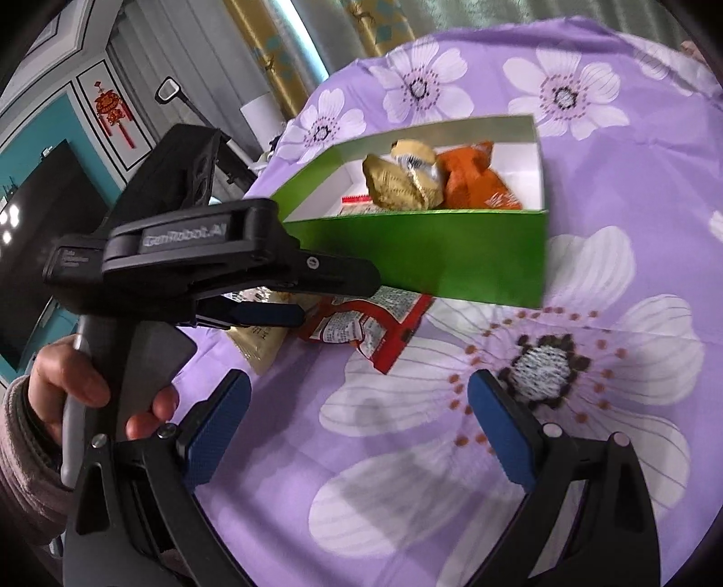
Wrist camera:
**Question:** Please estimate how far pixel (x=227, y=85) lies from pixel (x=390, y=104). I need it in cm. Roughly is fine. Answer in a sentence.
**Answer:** From pixel (x=227, y=85) to pixel (x=390, y=104) it is 121 cm.

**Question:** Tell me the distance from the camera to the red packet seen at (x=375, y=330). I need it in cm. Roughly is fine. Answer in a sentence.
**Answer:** Looking through the camera, the red packet seen at (x=375, y=330) is about 17 cm away.

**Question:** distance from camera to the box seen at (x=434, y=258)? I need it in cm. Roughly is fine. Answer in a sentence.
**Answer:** Seen from the camera, the box seen at (x=434, y=258) lies at a depth of 16 cm.

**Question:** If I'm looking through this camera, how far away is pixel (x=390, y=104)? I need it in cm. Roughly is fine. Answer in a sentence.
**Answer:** Pixel (x=390, y=104) lies at roughly 50 cm from the camera.

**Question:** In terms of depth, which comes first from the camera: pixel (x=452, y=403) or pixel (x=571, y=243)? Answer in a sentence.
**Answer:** Between pixel (x=452, y=403) and pixel (x=571, y=243), the one more in the foreground is pixel (x=452, y=403).

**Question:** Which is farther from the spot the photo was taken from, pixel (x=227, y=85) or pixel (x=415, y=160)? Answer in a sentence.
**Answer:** Between pixel (x=415, y=160) and pixel (x=227, y=85), the one that lies farther from the camera is pixel (x=227, y=85).

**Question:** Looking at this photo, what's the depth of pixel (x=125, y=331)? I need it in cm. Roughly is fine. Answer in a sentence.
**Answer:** Relative to the camera, pixel (x=125, y=331) sits at a depth of 9 cm.

